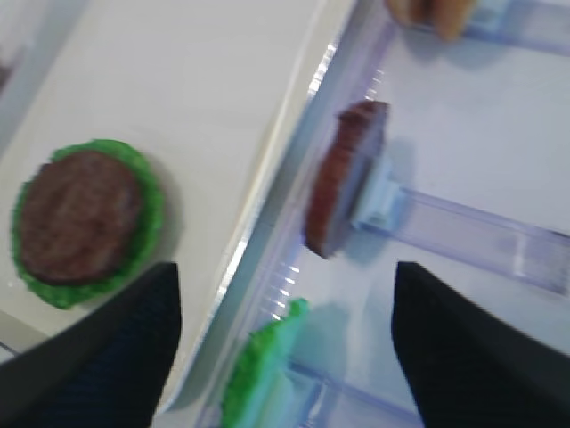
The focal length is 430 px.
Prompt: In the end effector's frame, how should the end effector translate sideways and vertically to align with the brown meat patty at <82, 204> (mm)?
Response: left: 132 millimetres, then down: 39 millimetres

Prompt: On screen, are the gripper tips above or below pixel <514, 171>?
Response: below

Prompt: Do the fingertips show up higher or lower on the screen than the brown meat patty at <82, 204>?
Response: lower

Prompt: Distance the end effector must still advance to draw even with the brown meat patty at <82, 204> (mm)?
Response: 161 millimetres

